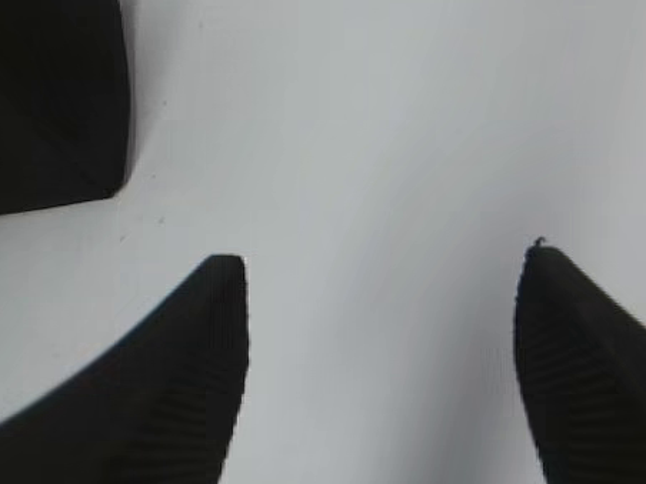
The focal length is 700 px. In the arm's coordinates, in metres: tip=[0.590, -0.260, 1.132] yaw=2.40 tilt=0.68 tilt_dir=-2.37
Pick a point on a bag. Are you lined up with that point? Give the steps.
Bag: pixel (16, 59)
Going straight down, the gripper lands at: (350, 332)
Gap right in the image ≈ -0.168 m
Gap up in the image ≈ 0.133 m
Image right, in the arm's axes = (cos(yaw), sin(yaw)) = (cos(2.40), sin(2.40)) = (-0.737, 0.675)
Image up, in the arm's axes = (-sin(yaw), cos(yaw)) = (-0.675, -0.737)
Move = gap right · image right + gap up · image up = -0.168 · (-0.737, 0.675) + 0.133 · (-0.675, -0.737) = (0.034, -0.211) m
New position = tip + move = (0.590, -0.260) + (0.034, -0.211) = (0.624, -0.471) m
Distance to move = √(0.034² + (-0.211)²) = 0.214 m
Lined up (within 0.02 m)? 0.214 ≥ 0.02, so no
